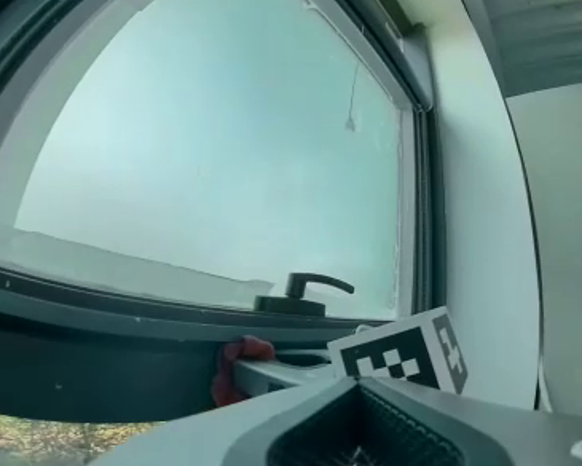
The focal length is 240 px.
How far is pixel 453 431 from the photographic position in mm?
45

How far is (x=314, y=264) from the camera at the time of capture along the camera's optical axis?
0.426m

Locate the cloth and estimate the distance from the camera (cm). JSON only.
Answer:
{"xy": [225, 385], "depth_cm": 20.9}

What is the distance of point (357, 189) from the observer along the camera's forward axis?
0.545 meters

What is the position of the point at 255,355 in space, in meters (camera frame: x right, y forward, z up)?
(-0.038, 0.217, -0.116)

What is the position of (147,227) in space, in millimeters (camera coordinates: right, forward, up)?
(-173, 284, 9)

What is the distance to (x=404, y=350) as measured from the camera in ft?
0.364

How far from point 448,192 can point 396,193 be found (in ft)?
0.606

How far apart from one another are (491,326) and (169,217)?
2.360ft

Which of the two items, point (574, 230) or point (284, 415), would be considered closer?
point (284, 415)

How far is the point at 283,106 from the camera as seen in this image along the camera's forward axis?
1.436ft

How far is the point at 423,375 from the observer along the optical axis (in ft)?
0.334

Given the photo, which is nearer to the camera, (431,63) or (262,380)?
(262,380)

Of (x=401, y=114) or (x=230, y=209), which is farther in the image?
(x=401, y=114)

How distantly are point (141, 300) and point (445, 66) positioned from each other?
1.257 m

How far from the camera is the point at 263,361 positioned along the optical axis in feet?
0.690

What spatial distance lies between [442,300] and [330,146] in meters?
0.492

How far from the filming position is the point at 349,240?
0.499 metres
